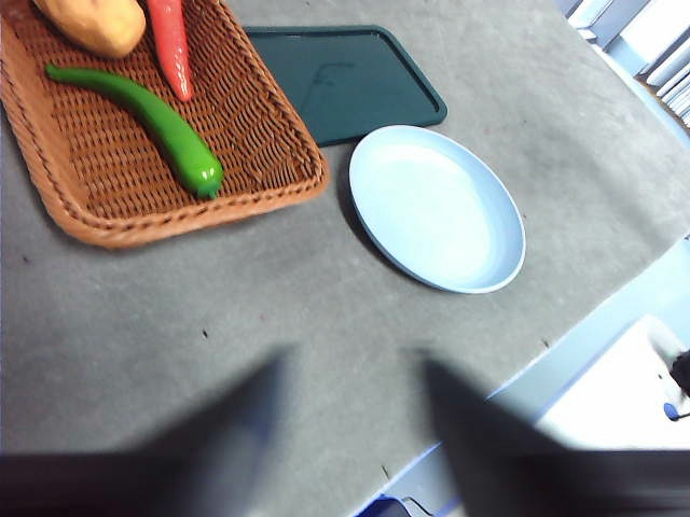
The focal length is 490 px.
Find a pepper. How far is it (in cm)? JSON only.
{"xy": [146, 114], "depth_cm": 37.4}
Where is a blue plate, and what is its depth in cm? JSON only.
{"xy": [436, 210], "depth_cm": 50.2}
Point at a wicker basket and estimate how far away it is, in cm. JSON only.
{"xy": [65, 183], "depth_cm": 29.6}
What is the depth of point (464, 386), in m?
0.105
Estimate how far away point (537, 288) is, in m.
0.508
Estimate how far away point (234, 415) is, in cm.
9.0
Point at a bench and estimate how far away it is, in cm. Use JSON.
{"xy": [270, 312], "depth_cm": 36.8}
